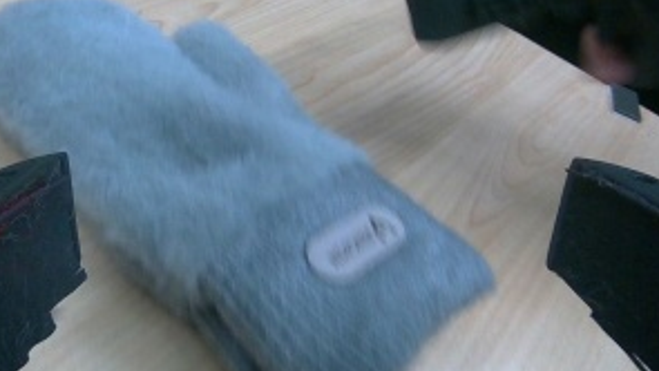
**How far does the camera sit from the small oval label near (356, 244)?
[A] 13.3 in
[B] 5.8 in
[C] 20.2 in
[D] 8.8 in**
[B] 5.8 in

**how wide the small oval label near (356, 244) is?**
0.6 in

